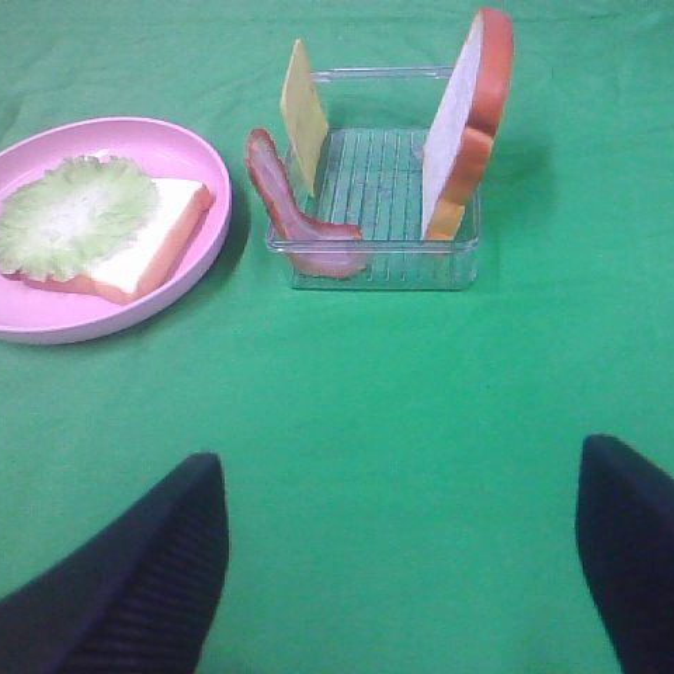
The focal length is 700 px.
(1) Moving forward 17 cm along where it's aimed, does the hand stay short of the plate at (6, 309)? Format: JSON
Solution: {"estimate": true}
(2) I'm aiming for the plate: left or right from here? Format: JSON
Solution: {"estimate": "left"}
